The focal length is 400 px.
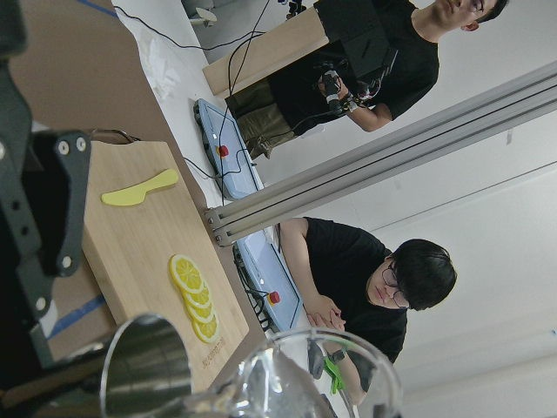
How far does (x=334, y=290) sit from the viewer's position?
139.0cm

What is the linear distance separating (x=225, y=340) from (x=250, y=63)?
0.933m

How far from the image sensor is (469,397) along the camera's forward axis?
219.1 cm

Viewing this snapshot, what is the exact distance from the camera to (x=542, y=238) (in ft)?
7.716

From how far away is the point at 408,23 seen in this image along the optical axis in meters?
1.521

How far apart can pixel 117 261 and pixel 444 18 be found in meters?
1.483

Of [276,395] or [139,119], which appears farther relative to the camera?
[139,119]

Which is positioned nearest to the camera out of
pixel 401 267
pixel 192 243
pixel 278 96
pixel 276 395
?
pixel 276 395

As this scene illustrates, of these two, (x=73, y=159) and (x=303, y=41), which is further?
(x=303, y=41)

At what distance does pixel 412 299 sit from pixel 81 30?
3.456ft

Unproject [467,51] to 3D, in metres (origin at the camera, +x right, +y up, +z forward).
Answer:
(1.051, 0.870, 2.244)

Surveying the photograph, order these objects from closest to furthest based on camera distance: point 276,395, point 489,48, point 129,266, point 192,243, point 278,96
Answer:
point 276,395
point 129,266
point 192,243
point 278,96
point 489,48

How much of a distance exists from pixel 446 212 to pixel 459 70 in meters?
0.821

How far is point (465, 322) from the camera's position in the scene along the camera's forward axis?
2.555 m

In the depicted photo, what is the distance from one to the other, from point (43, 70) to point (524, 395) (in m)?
2.466

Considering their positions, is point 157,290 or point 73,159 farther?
point 157,290

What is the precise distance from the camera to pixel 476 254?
8.050 feet

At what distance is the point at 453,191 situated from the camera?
7.886 ft

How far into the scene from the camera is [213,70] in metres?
1.276

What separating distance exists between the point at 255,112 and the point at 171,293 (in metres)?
1.218

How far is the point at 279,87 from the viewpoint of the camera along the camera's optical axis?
1549mm

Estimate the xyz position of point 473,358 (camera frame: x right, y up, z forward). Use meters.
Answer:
(1.092, -0.851, 2.268)

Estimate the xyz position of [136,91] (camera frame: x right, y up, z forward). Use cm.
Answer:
(-22.9, 18.5, 64.2)
